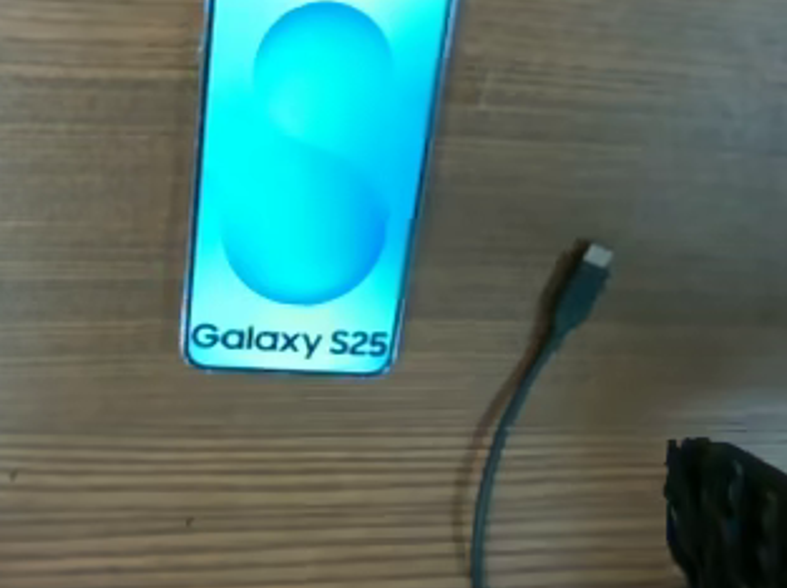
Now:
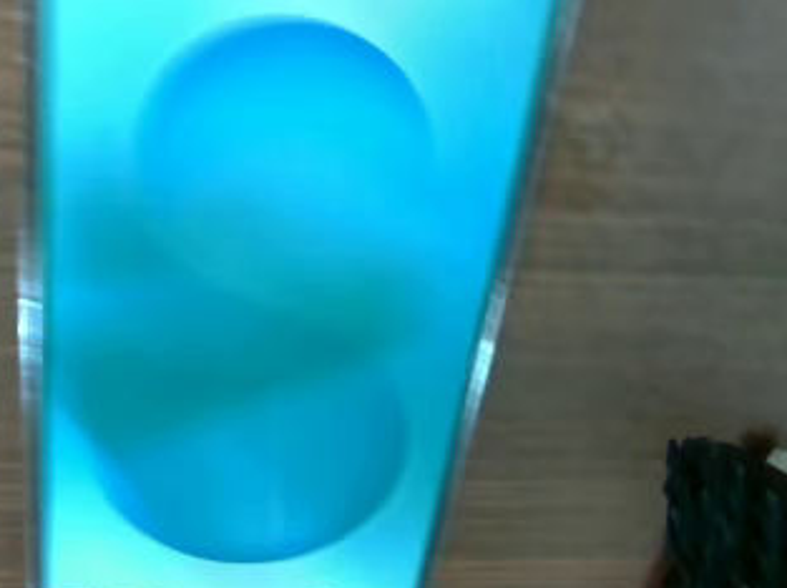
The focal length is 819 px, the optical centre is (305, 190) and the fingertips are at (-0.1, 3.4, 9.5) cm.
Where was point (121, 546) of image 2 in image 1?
[234, 293]
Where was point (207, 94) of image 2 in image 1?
[289, 39]
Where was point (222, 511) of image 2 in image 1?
[289, 272]
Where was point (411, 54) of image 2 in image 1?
[381, 17]
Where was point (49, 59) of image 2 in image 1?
[216, 23]
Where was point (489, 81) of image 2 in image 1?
[418, 30]
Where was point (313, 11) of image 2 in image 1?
out of view
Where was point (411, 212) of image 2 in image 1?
[384, 97]
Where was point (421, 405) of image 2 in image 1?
[394, 206]
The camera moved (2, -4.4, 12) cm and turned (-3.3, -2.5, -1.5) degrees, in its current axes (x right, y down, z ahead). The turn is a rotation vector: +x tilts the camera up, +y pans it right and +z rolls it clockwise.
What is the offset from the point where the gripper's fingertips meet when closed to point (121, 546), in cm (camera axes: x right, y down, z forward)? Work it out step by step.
Same point in image 1: (234, 293)
Lens distortion: small
Corrected for the turn = (234, 293) rotated by (3.3, 2.5, 1.5) degrees = (268, 244)
Parallax in y = 244 − 546 = -302 px
Pixels from centre = 244 − 190 = 54 px
Depth = (focal length × move down − pixels from centre × move ahead) / parallax = (819 × (-4.4) − 54 × 12) / (-302) = (-3603.6 − 648) / (-302) = -4251.6 / (-302) = 14.1 cm
Right of the camera = (x − centre x) × depth / focal length = (121 − 305) × 14.1 / 819 = -3.2 cm
Down from the camera = (y − centre y) × depth / focal length = (546 − 190) × 14.1 / 819 = 6.1 cm
From the fingertips = (right, down, depth) − fingertips = (-3.2, 6.1, 14.1) − (-0.1, 3.4, 9.5) = (-3.1, 2.7, 4.6) cm
Between the fingers? no
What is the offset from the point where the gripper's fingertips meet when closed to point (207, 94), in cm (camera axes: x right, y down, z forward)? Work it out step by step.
Same point in image 1: (289, 39)
Lens distortion: small
Corrected for the turn = (289, 39) rotated by (3.3, 2.5, 1.5) degrees = (329, -10)
Parallax in x = 329 − 207 = 122 px
Pixels from centre = 329 − 305 = 24 px
Depth = (focal length × move right − pixels from centre × move ahead) / parallax = (819 × 2 − 24 × 12) / 122 = (1638 − 288) / 122 = 1350 / 122 = 11.1 cm
Right of the camera = (x − centre x) × depth / focal length = (207 − 305) × 11.1 / 819 = -1.3 cm
Down from the camera = (y − centre y) × depth / focal length = (94 − 190) × 11.1 / 819 = -1.3 cm
From the fingertips = (right, down, depth) − fingertips = (-1.3, -1.3, 11.1) − (-0.1, 3.4, 9.5) = (-1.2, -4.7, 1.6) cm
Between the fingers? no
